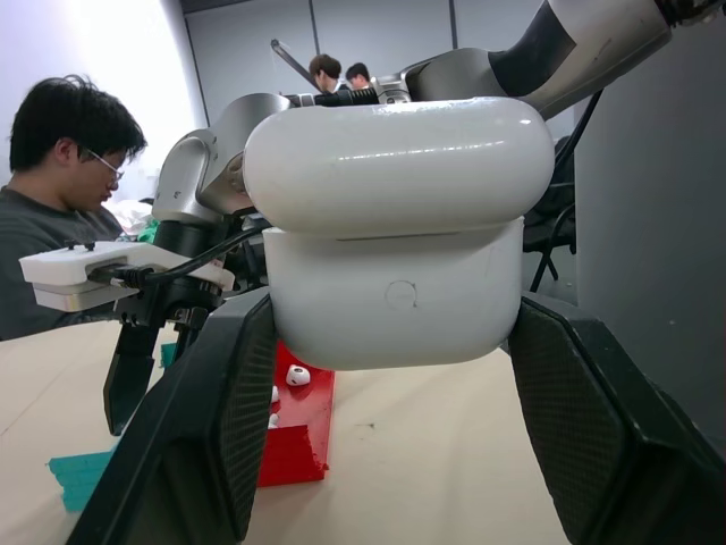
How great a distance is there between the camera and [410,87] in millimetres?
326

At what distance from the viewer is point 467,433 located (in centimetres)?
29.0

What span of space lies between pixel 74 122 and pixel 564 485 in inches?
42.08

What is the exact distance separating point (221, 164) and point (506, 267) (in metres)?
0.243

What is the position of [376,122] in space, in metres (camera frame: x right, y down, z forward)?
(0.002, -0.026, 0.074)

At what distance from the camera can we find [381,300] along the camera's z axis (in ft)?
0.276

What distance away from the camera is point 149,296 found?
27.4 centimetres

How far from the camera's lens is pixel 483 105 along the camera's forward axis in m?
0.076

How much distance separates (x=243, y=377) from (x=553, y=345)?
5.2cm

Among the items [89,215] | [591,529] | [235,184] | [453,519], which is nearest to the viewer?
[591,529]

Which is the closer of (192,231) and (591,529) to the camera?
(591,529)

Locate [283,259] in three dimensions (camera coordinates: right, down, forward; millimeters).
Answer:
(-15, -3, 86)

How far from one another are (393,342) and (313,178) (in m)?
0.035

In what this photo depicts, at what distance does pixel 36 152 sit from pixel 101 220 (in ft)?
0.574

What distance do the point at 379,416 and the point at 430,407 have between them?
0.038m

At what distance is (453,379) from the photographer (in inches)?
14.08

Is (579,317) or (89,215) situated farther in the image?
(89,215)

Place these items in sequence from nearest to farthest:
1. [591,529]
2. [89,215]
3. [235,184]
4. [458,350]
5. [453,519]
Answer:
[591,529] → [458,350] → [453,519] → [235,184] → [89,215]

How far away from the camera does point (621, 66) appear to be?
0.281 m

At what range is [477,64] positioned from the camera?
1.024 ft

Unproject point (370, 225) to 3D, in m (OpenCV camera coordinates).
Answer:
(0.002, -0.009, 0.077)

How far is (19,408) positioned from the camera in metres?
0.412

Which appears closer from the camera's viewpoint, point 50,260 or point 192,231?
point 50,260
